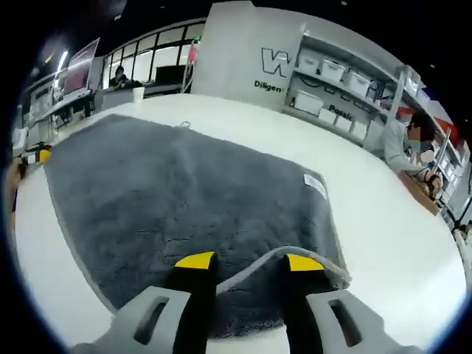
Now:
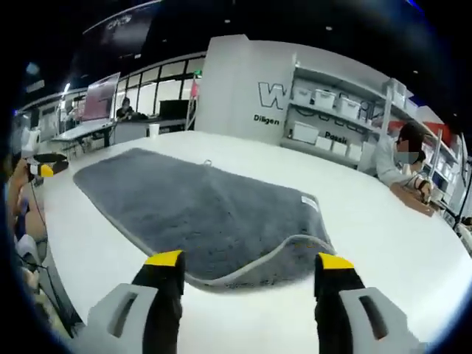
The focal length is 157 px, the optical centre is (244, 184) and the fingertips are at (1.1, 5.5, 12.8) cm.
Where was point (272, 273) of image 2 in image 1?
[238, 315]
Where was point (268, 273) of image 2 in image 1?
[232, 316]
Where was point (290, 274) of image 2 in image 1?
[266, 317]
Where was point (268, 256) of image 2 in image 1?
[235, 279]
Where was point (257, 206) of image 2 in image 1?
[236, 185]
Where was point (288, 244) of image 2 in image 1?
[272, 262]
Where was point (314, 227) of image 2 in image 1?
[320, 227]
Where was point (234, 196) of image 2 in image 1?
[205, 169]
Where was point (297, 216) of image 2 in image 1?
[296, 206]
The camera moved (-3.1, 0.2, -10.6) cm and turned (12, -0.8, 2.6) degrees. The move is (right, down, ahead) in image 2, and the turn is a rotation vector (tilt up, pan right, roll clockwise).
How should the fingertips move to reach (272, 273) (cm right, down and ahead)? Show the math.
Same point in image 1: (238, 315)
Lens distortion: too large to triangulate
Estimated depth ≈ 16.7 cm
Right of the camera ≈ 3.4 cm
Down from the camera ≈ 10.9 cm
Offset = (right, down, depth) - fingertips = (3.4, 10.9, 16.7) - (1.1, 5.5, 12.8) = (2.3, 5.4, 3.9) cm
Between the fingers? no
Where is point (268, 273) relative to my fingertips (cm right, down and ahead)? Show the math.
Same point in image 1: (232, 316)
Lens distortion: too large to triangulate
Estimated depth ≈ 16.6 cm
Right of the camera ≈ 2.9 cm
Down from the camera ≈ 10.9 cm
Offset = (right, down, depth) - fingertips = (2.9, 10.9, 16.6) - (1.1, 5.5, 12.8) = (1.8, 5.4, 3.8) cm
Between the fingers? no
